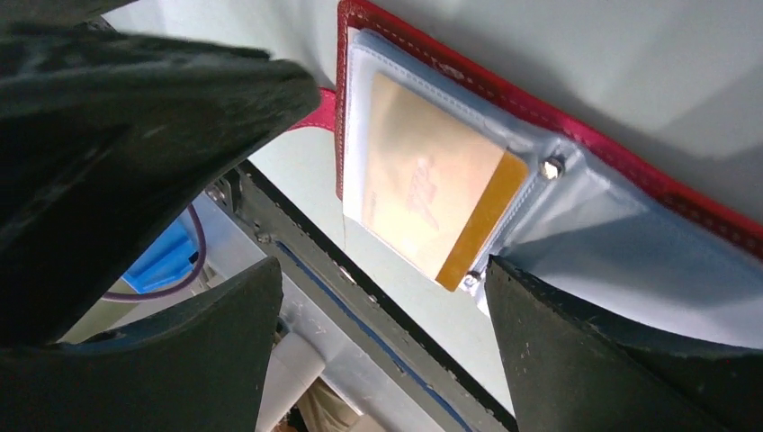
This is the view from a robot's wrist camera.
closest to claw, the gold credit card near [444, 177] or the wallet near [587, 216]: the gold credit card
